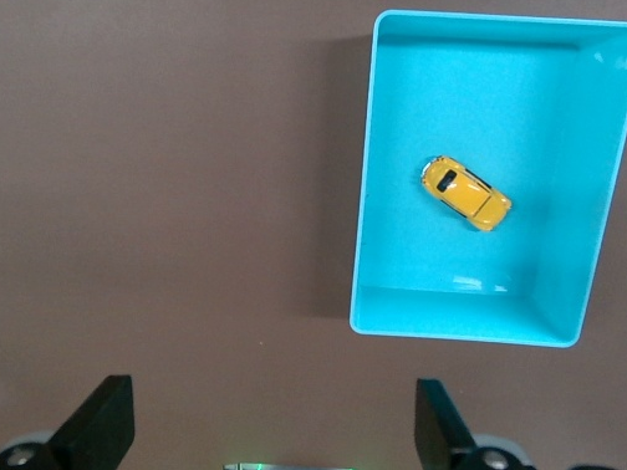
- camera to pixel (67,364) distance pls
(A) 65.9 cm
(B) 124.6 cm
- A
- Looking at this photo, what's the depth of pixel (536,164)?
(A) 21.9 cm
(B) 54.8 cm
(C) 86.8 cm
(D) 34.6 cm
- B
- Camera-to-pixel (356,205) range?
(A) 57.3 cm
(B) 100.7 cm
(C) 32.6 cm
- A
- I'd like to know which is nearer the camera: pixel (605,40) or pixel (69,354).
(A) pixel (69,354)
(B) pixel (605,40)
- B
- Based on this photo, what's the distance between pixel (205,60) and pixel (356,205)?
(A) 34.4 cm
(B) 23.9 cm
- B
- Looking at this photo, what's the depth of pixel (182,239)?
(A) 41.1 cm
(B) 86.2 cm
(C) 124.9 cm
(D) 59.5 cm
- D
